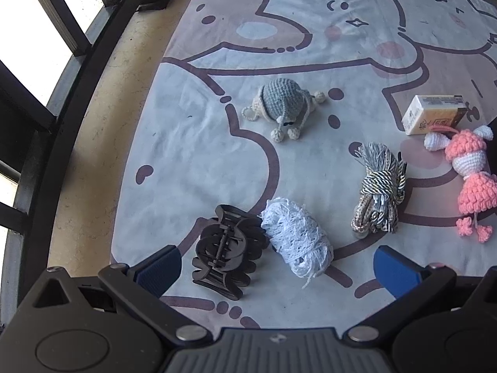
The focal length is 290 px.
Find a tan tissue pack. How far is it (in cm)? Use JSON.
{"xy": [428, 111], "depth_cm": 29.8}
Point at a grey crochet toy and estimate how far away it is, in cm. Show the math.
Location: (281, 100)
Edge pixels: (261, 87), (305, 122)
Size in pixels = √((305 − 261)² + (122 − 87)²) = 56 px
Physical size ≈ 6.5 cm
Distance from the camera = focal length × physical size / size in pixels = 290 × 6.5 / 56 = 33.7 cm
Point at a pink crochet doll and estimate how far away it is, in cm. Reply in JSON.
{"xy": [480, 194], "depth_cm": 27.3}
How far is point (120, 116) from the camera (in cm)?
43.4
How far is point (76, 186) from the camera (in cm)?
38.8
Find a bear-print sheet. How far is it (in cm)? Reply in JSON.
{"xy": [374, 37], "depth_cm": 41.0}
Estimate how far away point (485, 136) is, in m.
0.300
